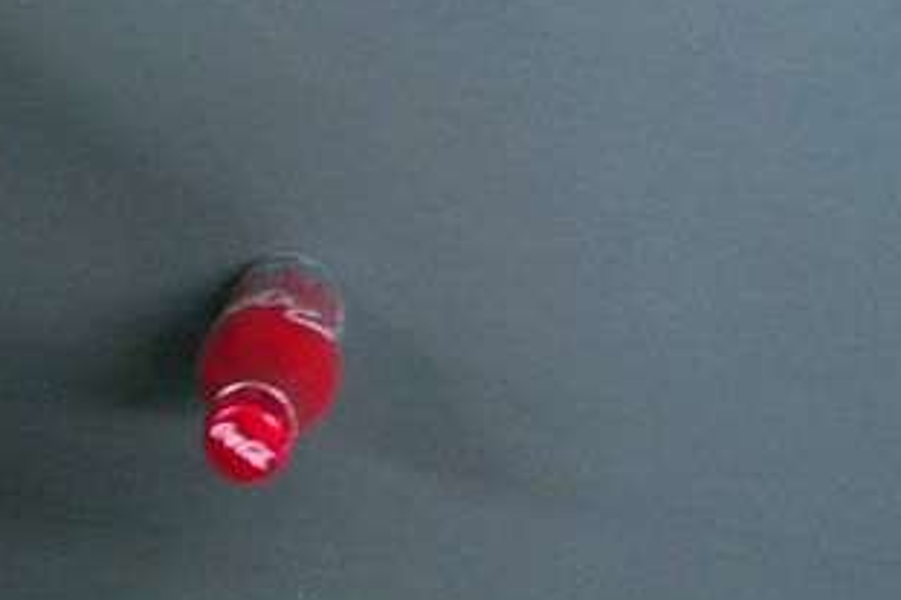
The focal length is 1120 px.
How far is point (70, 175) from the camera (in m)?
0.521
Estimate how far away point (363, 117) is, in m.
0.511
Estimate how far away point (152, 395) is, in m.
0.546
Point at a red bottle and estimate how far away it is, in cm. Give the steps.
Position in the image: (270, 355)
Edges: (210, 338), (329, 398)
Size in pixels = √((329 − 210)² + (398 − 338)²) = 133 px
Physical size ≈ 4.9 cm
Distance = focal length × physical size / size in pixels = 1120 × 4.9 / 133 = 41.3 cm
